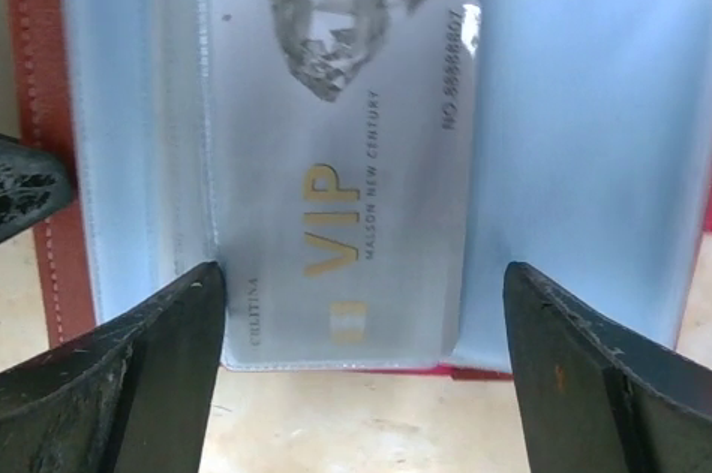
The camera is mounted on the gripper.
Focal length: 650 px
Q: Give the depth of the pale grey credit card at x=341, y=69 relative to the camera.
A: 13.3 cm
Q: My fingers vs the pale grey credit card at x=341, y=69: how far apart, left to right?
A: 0.4 cm left
